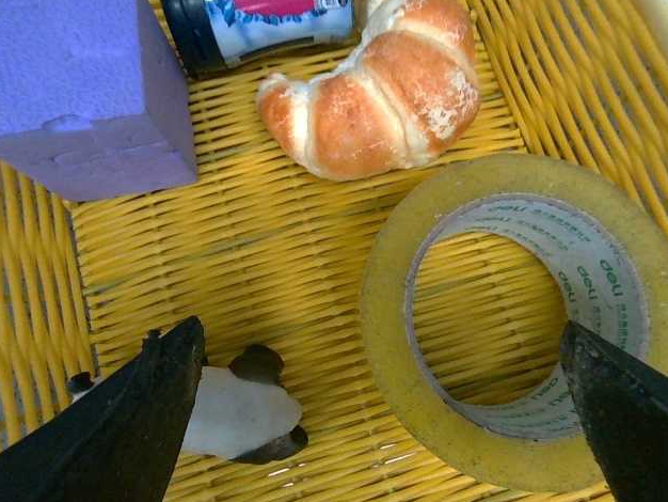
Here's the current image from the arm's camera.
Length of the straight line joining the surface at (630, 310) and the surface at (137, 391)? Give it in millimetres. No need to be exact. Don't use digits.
one hundred fifty-four millimetres
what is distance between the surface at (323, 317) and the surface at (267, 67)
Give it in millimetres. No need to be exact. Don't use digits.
one hundred twenty-seven millimetres
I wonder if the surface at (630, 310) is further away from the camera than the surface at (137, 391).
yep
